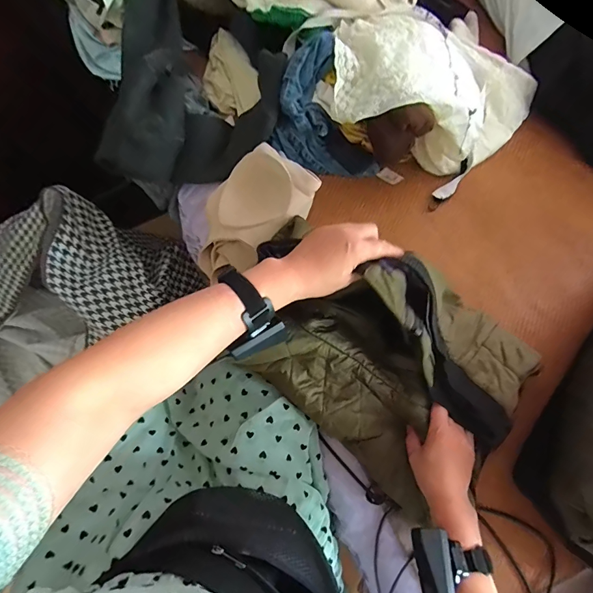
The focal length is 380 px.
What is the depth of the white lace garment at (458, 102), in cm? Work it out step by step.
Opposite edges: (341, 22), (500, 149)
Real size ≈ 34.7 cm
Size in pixels = √((500 − 341)² + (149 − 22)²) = 203 px
Distance = focal length × real size ÷ size in pixels = 380 × 34.7 ÷ 203 = 65.0 cm
